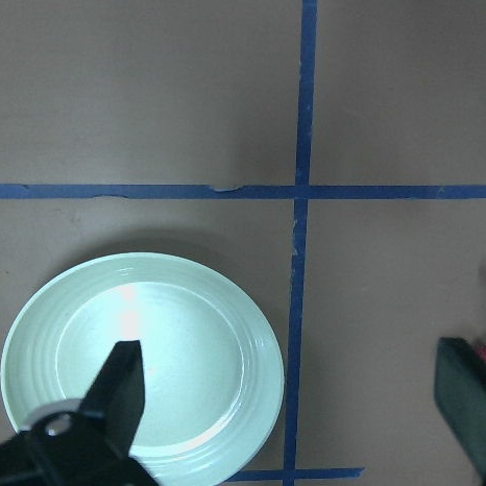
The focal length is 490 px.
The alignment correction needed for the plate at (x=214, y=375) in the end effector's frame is 4.5 cm to the left and 10.9 cm down.
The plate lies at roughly 36.6 cm from the camera.
